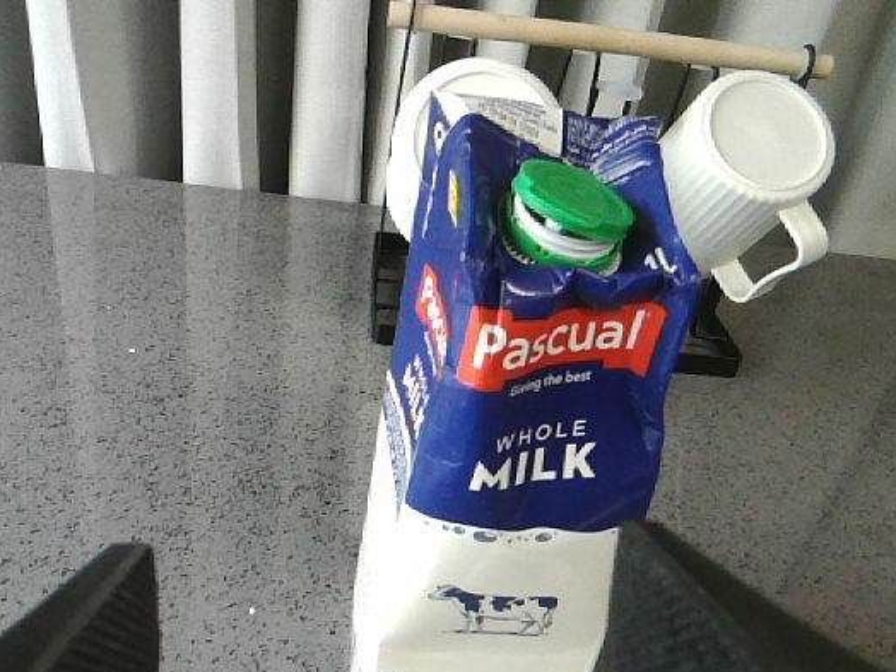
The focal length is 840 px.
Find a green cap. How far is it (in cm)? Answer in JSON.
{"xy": [566, 195], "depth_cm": 19.8}
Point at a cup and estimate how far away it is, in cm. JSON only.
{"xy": [749, 153], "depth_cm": 41.8}
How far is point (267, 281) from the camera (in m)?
0.549
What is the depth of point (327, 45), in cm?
60.6
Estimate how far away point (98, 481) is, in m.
0.378
